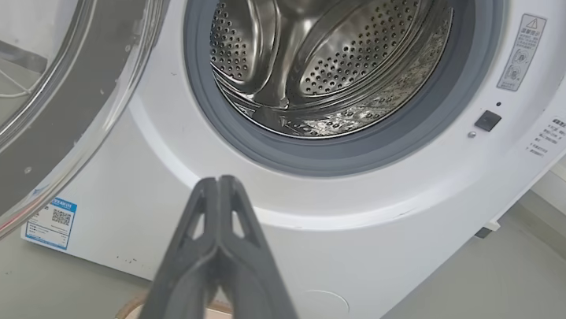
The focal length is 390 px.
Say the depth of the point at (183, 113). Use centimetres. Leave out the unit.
47.9
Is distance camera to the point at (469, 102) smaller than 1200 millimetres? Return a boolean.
true
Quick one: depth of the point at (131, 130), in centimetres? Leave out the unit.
46.6
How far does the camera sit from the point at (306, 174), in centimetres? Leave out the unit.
53.6
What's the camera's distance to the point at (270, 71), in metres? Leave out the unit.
0.848
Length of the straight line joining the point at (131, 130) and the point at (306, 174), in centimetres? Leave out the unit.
23.8
